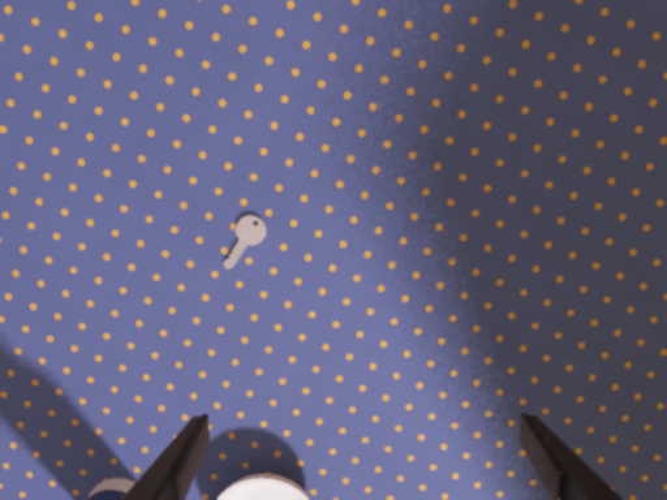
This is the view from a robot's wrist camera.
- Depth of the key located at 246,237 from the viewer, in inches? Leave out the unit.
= 16.7
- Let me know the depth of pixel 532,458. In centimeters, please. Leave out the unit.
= 15.7
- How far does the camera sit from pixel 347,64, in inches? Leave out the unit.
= 15.8
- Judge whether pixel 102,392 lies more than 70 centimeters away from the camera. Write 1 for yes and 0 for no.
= 0
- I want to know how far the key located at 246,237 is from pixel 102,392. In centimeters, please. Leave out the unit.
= 17.2
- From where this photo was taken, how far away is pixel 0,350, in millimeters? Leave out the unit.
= 448
